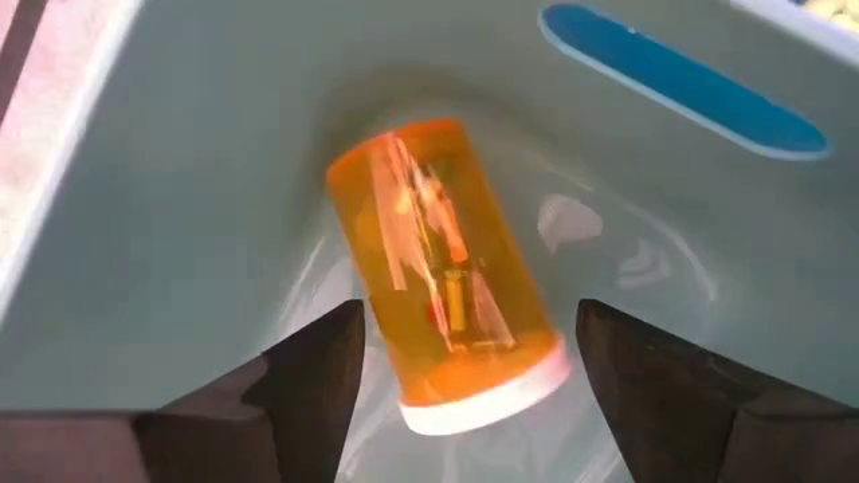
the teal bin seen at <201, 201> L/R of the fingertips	left
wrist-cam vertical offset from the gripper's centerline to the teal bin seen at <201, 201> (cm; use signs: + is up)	3.5
